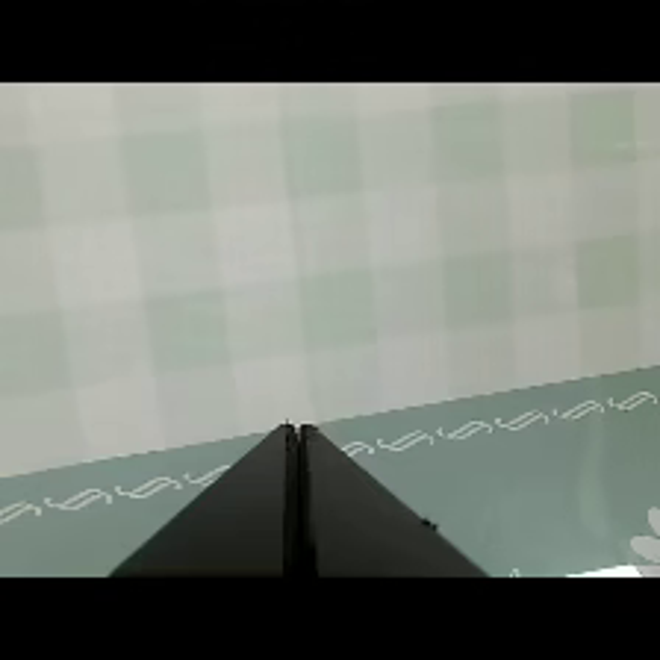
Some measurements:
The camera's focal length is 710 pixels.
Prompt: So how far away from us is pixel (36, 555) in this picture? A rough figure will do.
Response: Looks like 357 mm.

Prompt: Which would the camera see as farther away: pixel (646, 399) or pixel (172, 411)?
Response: Pixel (646, 399) is more distant.

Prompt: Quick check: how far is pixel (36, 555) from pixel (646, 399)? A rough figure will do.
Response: Best guess: 349 mm.

